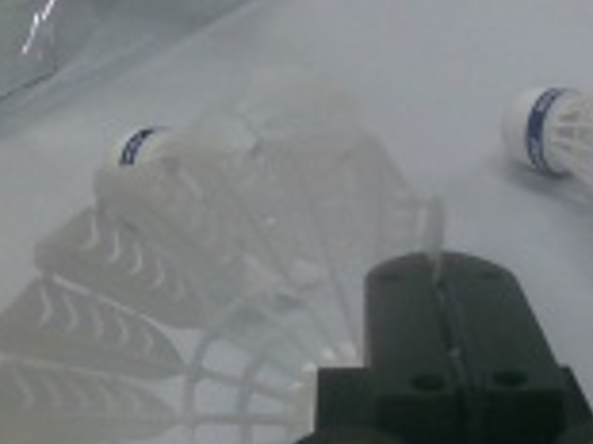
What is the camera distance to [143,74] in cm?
34.6

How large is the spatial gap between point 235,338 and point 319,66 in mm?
181

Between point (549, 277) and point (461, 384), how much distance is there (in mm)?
156

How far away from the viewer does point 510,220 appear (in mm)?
250

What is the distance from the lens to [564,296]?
22.2 cm

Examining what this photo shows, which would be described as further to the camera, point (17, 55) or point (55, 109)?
point (17, 55)

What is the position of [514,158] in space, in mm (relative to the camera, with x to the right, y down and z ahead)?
(71, -20, 267)

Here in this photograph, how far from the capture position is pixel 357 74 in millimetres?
329

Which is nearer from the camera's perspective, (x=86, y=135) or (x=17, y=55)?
(x=86, y=135)

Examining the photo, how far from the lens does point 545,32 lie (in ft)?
1.114

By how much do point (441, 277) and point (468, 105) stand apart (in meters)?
0.193

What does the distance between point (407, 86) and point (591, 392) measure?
0.157m

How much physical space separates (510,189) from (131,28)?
7.80 inches

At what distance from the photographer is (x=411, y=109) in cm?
30.5

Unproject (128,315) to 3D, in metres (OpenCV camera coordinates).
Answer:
(-0.034, 0.019, 0.173)

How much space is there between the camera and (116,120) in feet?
1.048

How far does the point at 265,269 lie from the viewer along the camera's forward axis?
177mm

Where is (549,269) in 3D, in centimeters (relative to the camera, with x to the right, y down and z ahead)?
(7.2, 1.4, 23.1)

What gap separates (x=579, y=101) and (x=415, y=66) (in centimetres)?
9.5

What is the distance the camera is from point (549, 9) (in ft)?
1.165
